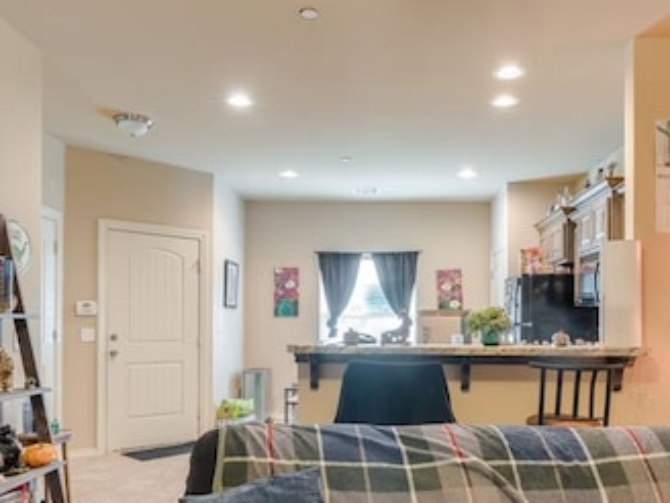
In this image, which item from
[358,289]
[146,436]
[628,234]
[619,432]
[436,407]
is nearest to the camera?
[619,432]

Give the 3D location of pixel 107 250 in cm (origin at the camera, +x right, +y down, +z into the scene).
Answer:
(-197, 2, 575)

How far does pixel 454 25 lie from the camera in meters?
3.24

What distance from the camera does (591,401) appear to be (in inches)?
122

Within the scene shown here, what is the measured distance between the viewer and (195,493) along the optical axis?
192cm

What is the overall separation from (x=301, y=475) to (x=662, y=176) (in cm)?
257

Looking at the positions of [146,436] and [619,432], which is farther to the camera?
[146,436]

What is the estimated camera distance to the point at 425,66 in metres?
3.74

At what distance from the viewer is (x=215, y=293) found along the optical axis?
20.9 feet

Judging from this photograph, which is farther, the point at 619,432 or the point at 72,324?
the point at 72,324

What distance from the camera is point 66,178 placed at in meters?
5.62

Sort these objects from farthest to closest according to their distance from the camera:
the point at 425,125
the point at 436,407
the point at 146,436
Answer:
the point at 146,436 > the point at 425,125 > the point at 436,407

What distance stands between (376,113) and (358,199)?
9.97 ft

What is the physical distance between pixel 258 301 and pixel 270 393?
1.10 m

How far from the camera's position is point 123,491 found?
4344mm

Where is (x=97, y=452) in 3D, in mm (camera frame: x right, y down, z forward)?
(-2025, 1743, 5476)

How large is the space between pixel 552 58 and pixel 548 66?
110 mm

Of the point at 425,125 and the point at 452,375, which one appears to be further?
the point at 425,125

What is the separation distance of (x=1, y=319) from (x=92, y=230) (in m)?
2.65

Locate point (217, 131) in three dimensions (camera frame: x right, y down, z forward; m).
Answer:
(-0.88, -0.90, 5.07)

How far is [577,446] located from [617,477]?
0.15 meters

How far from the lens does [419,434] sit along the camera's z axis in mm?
2018

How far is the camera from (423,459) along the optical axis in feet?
6.34
